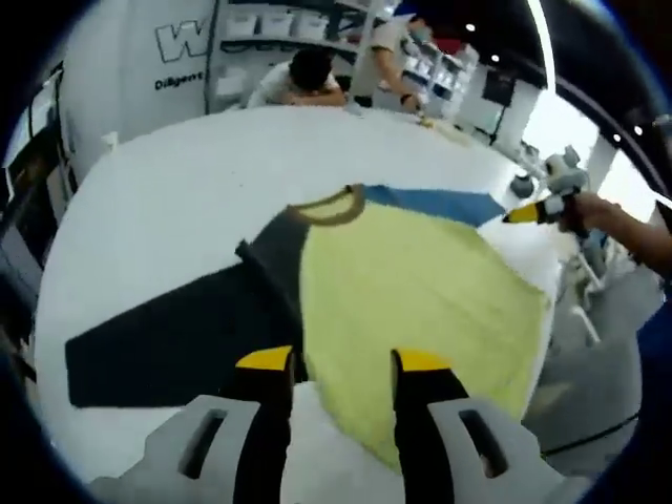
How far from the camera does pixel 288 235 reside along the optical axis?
0.240 m

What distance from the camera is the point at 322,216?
27.4 cm

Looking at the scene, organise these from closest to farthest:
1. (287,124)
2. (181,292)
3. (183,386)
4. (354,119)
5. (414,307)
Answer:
(183,386) → (181,292) → (414,307) → (287,124) → (354,119)

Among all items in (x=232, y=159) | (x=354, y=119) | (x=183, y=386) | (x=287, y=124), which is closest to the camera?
(x=183, y=386)

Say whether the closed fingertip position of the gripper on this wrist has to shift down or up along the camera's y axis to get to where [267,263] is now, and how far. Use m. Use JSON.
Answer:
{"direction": "up", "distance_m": 0.041}

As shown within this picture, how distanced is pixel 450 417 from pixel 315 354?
5.53 inches

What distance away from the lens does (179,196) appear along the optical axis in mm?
230

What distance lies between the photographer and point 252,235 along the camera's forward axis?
23.2 centimetres

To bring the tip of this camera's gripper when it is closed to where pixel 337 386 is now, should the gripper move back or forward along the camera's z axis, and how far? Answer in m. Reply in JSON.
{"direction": "forward", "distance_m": 0.038}

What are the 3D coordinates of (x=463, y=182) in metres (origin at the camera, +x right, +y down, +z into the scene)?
(0.330, -0.192, 0.519)

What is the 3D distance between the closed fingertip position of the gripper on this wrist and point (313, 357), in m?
0.066

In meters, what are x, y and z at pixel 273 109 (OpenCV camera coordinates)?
(-0.170, -0.359, 0.459)

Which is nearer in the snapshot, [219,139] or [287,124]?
[219,139]

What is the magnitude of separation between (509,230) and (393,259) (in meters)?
0.409

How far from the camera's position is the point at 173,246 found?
19.2 cm

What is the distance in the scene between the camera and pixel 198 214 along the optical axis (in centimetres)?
22.5

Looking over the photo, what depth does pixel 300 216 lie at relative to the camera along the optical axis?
263 millimetres

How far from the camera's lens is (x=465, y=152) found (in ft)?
2.474

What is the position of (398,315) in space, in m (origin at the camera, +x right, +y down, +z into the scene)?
(0.058, 0.064, 0.219)

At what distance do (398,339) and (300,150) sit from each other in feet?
1.098

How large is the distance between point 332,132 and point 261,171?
228 millimetres

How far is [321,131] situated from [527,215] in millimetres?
441

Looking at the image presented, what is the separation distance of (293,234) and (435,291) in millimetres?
178

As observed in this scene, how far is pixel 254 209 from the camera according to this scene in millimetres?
253

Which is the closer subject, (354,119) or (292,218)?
(292,218)

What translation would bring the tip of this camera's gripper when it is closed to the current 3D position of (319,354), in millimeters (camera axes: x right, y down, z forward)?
(-16, 36, 52)

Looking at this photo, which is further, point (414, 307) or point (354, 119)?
point (354, 119)
